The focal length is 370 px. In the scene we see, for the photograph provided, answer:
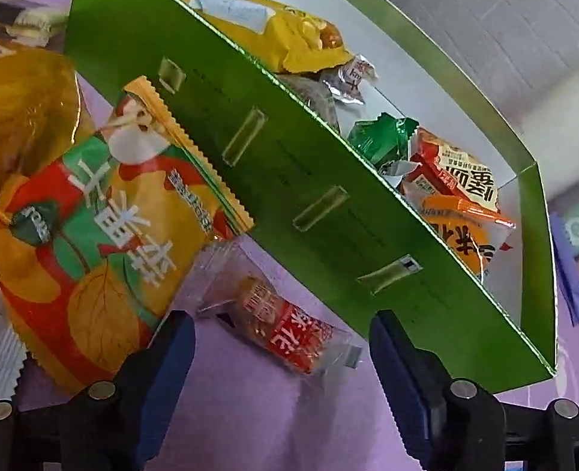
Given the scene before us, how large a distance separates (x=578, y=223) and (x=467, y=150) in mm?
223

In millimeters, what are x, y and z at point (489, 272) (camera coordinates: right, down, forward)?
(135, 26, 223)

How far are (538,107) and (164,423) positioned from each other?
503 millimetres

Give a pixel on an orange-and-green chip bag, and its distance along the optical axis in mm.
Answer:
(107, 233), 99 mm

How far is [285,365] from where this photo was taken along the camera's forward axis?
5.61 inches

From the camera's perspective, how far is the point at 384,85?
288mm

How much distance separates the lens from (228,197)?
0.464 feet

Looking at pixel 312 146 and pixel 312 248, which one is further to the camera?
pixel 312 248

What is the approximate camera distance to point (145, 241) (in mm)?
107

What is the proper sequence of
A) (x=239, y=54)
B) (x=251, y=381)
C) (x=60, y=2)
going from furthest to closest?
(x=60, y=2), (x=251, y=381), (x=239, y=54)

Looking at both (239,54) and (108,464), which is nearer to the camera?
(108,464)

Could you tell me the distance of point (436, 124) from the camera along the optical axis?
0.287m

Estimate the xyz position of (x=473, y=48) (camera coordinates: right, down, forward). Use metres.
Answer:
(0.355, -0.354, 0.581)

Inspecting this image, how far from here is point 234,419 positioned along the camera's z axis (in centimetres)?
12.2

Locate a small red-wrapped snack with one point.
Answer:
[281, 329]

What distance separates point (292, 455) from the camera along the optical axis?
0.126 meters

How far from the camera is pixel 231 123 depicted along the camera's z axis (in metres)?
0.125

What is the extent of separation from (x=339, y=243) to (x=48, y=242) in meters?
0.099

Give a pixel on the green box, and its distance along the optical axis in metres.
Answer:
[281, 184], 0.132 metres

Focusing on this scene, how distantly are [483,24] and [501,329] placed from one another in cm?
68.2
